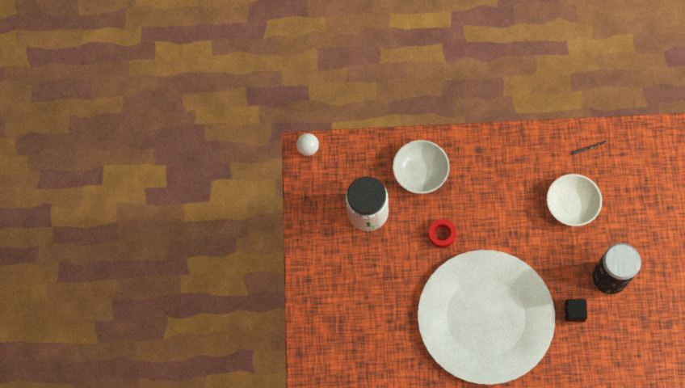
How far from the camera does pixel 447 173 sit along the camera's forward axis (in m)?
2.163

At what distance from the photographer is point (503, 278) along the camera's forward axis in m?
2.121

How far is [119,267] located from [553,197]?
4.503ft

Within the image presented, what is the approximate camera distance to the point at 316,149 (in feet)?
7.205

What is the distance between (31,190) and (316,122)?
31.83 inches

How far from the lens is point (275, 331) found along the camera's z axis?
300.8cm

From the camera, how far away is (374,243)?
7.085ft

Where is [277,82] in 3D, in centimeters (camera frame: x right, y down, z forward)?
(-18.3, -31.5, 322.8)

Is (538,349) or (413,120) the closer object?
(538,349)

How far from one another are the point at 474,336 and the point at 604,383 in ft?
0.806

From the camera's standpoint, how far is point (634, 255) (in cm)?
200.5

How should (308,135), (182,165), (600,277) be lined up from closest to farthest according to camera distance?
1. (600,277)
2. (308,135)
3. (182,165)

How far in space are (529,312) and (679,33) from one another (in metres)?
1.436

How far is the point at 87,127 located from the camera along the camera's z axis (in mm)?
3211

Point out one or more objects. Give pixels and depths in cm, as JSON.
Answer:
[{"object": "ball", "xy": [307, 144], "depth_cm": 218.3}, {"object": "block", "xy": [575, 310], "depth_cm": 206.8}]

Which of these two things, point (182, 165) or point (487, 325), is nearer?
point (487, 325)

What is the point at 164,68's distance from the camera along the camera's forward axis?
128.20 inches

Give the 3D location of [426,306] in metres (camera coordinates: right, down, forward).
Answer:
(0.154, 0.207, 2.105)
